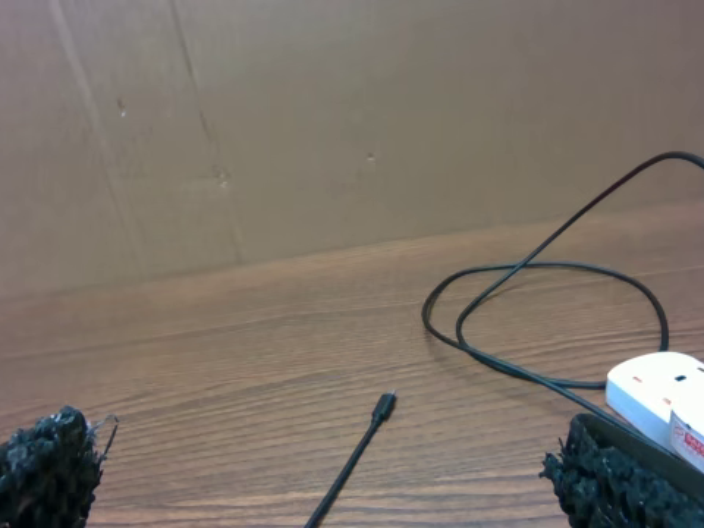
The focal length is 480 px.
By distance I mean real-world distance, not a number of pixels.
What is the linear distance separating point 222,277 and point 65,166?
0.250m

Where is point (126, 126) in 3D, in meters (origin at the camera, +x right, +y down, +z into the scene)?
(-0.282, -0.171, 0.582)

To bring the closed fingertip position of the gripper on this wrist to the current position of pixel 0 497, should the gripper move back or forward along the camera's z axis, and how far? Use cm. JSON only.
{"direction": "back", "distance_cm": 2.9}

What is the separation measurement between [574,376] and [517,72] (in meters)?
0.360

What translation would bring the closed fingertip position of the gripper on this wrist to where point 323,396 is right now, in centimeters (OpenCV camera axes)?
(-2.0, 7.2, 28.8)

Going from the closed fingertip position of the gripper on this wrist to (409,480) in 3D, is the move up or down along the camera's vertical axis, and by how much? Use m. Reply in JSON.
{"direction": "down", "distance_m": 0.102}

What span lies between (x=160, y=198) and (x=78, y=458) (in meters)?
0.584

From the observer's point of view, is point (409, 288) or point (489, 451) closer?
point (489, 451)

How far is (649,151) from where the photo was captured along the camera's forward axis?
589 mm

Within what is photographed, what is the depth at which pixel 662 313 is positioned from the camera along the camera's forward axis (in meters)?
0.407

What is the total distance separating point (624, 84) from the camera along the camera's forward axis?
55.6cm

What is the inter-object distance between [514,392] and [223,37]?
0.482 meters

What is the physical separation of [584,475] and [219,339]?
43.8 centimetres

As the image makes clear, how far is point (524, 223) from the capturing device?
61.6 cm

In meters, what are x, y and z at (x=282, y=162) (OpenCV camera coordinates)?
(-0.089, -0.129, 0.599)

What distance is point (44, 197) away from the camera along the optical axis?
24.37 inches

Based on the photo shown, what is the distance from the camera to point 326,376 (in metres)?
0.407

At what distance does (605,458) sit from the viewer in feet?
0.273

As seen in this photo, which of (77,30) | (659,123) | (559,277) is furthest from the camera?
(659,123)

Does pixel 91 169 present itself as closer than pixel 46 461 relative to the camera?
No

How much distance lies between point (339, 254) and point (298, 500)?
36.5 centimetres

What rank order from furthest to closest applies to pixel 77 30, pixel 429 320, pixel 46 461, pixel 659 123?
1. pixel 659 123
2. pixel 77 30
3. pixel 429 320
4. pixel 46 461

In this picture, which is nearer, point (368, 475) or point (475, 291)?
point (368, 475)

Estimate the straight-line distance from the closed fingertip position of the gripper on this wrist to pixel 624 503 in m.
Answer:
0.051

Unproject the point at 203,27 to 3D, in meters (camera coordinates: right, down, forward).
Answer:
(-0.171, -0.271, 0.534)

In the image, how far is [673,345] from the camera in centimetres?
37.3

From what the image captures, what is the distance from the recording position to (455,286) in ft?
1.654
